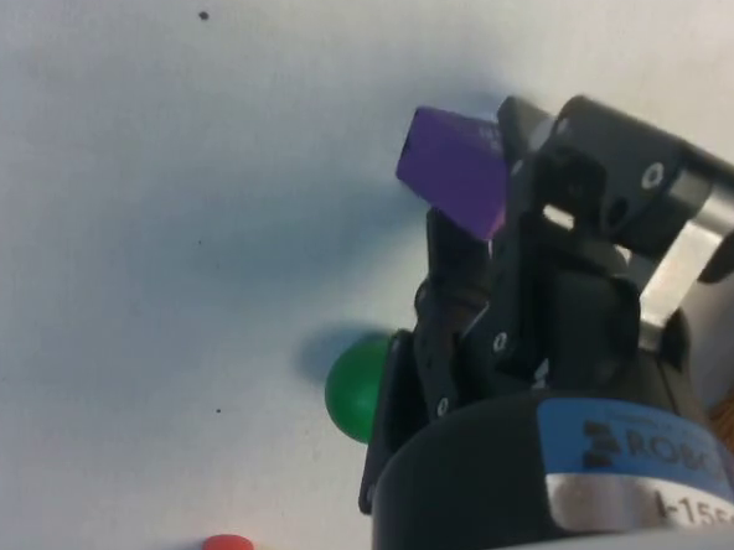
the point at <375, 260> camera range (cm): 29.3
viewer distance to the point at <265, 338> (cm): 31.9
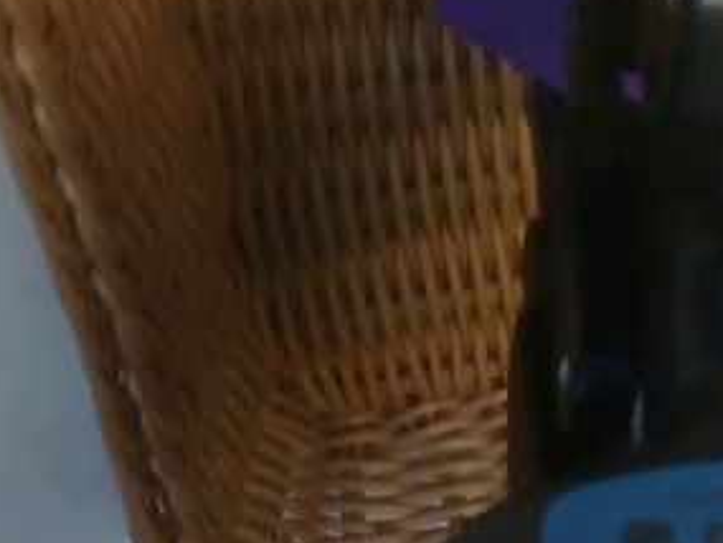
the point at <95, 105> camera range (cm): 26.0
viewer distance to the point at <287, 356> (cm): 35.4
